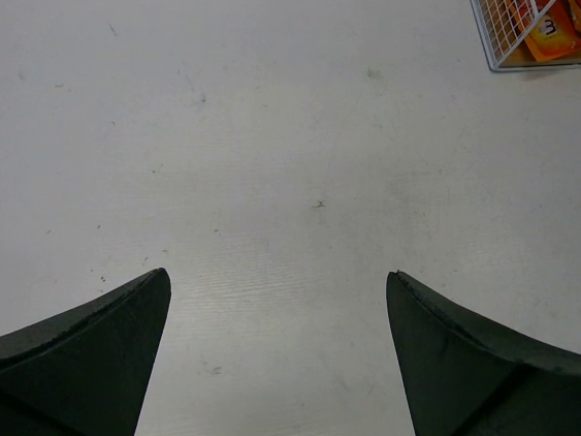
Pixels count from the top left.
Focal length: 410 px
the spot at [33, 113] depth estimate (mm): 418
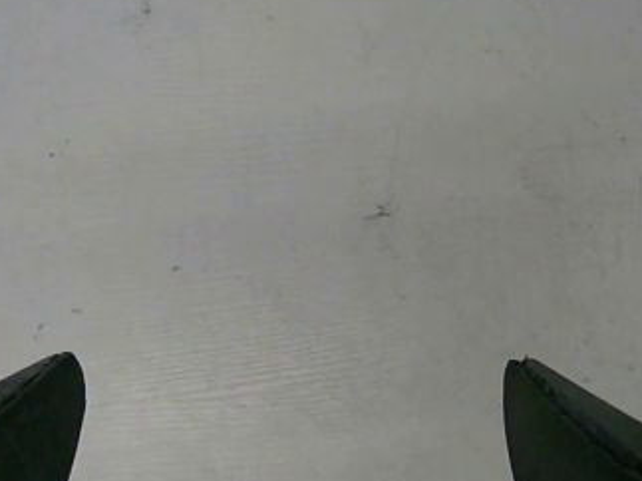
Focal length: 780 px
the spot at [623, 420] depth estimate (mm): 108
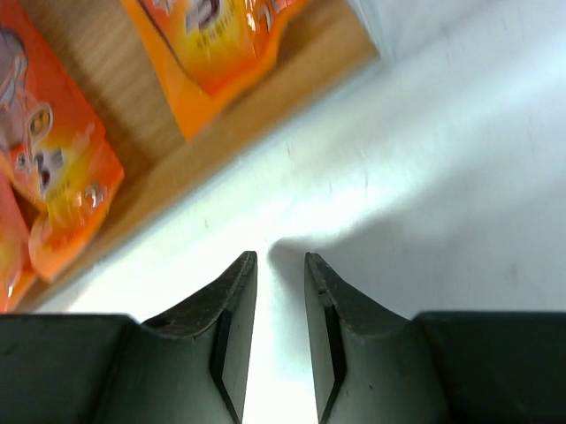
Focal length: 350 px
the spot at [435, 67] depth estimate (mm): 131
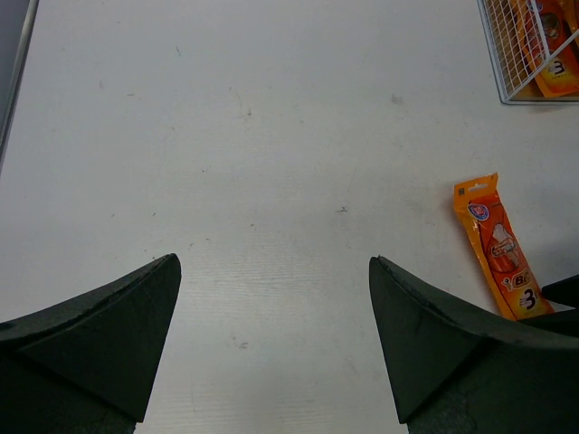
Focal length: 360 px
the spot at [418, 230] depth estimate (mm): 415
